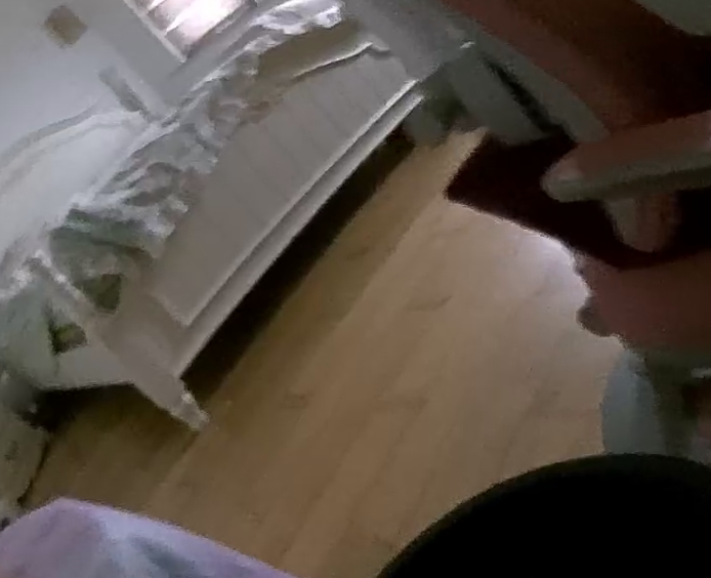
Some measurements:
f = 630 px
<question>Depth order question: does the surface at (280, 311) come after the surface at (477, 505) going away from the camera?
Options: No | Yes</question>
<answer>Yes</answer>
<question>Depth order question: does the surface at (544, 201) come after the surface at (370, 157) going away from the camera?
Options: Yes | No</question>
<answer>No</answer>
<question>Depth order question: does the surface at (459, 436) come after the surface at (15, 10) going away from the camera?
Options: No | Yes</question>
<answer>No</answer>
